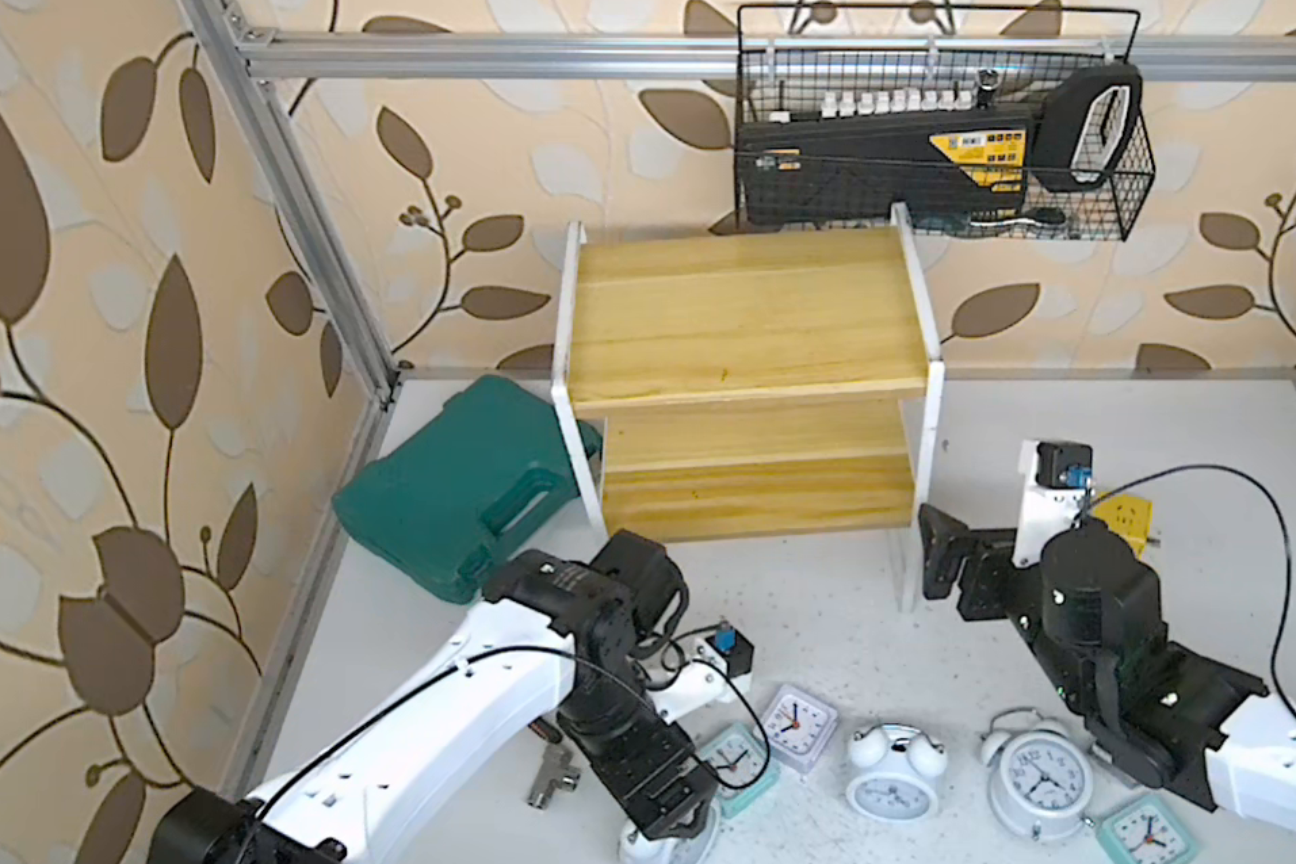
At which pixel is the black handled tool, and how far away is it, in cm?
(1069, 100), 85.2 cm
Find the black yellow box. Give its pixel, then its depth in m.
(840, 165), 0.846 m
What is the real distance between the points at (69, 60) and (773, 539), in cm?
67.0
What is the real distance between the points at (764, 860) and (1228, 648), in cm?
44.0
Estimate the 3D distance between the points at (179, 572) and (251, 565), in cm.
11.2
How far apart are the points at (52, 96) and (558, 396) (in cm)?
43.3
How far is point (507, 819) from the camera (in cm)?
88.0
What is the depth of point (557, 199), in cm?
107.5
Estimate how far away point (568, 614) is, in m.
0.583
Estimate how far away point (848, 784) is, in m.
0.848
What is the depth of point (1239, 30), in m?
0.926
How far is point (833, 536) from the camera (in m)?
0.904
